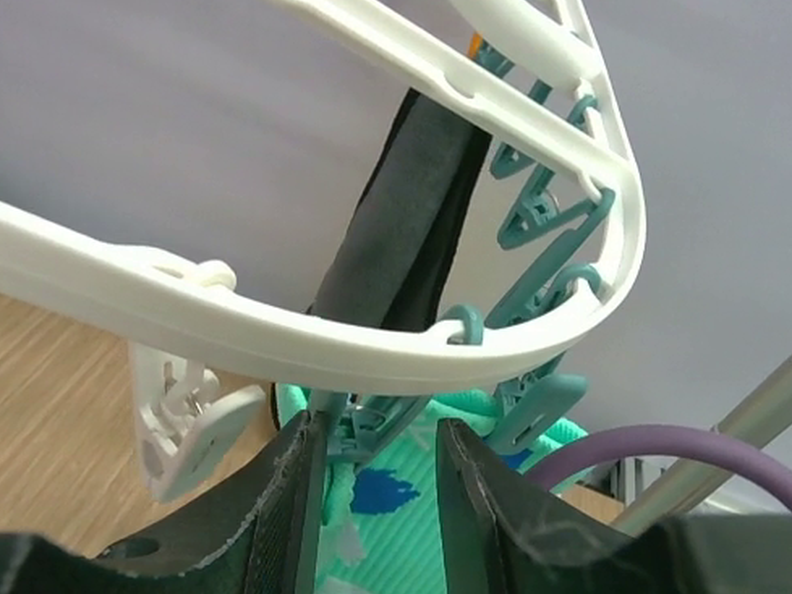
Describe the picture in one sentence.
A dark gripper reaches toward a white plastic hanging rack with teal and white clothespins, with a dark grey and black fabric item and a green patterned cloth near it.
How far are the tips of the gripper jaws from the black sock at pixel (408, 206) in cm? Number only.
9.5
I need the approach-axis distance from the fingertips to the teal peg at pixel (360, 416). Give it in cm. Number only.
1.1
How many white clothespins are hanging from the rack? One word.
One
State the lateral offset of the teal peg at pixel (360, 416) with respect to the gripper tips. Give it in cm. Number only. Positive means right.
-0.5
